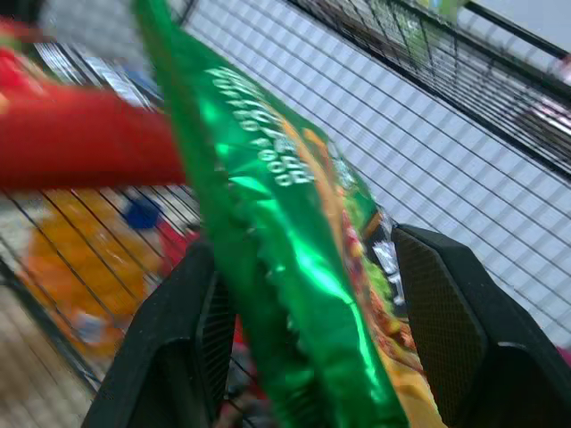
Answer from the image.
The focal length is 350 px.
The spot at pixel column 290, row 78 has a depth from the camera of 70.7 centimetres.
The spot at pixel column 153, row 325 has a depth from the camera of 6.3 centimetres.
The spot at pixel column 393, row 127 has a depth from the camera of 63.8 centimetres.
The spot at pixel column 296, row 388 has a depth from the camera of 6.4 centimetres.
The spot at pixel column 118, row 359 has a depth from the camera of 6.0 centimetres.
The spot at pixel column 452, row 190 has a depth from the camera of 60.7 centimetres.
